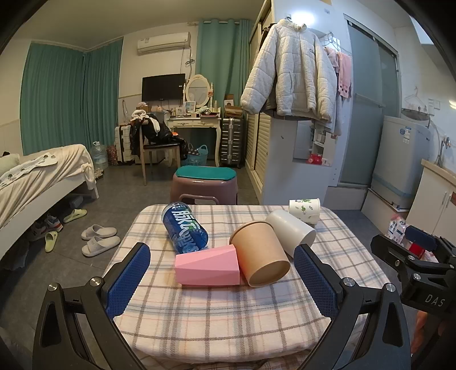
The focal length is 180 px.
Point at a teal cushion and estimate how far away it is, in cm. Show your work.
Location: (201, 172)
Edges: (176, 171), (236, 174)
Apparent size = √((236 - 176)² + (174 - 171)²) = 60 px
True size ≈ 31.4 cm
Distance from the camera = focal length × true size / apparent size = 180 × 31.4 / 60 = 94.2 cm
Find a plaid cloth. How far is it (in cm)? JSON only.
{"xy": [174, 326], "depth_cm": 19.1}
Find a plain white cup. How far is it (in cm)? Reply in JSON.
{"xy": [292, 231], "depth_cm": 31.1}
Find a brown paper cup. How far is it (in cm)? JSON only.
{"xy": [262, 257], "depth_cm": 24.4}
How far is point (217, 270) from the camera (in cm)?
24.0
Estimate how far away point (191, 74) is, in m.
2.256
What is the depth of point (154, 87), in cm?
229.2
